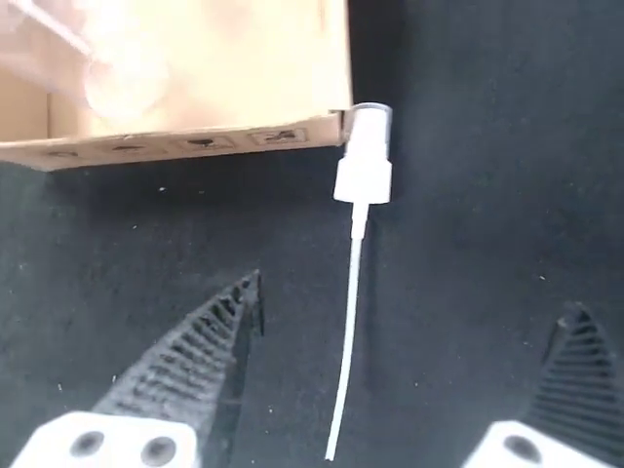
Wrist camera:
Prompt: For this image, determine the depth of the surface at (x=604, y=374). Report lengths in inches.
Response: Around 3.4 in

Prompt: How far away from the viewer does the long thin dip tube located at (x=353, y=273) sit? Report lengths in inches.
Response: Around 7.9 in

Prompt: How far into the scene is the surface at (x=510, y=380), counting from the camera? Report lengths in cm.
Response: Around 19.4 cm

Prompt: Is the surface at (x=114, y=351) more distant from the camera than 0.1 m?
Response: Yes

